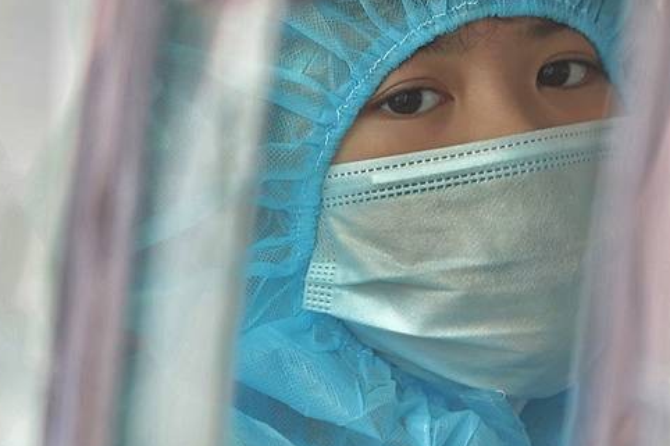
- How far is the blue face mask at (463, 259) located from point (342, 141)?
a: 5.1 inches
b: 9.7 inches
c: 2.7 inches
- c
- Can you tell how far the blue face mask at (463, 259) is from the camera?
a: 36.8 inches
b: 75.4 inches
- a
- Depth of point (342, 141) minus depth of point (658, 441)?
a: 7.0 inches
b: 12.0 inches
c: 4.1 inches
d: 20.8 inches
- b
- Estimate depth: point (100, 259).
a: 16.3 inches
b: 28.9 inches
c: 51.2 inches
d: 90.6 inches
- b
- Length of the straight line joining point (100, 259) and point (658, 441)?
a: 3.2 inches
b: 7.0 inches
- b
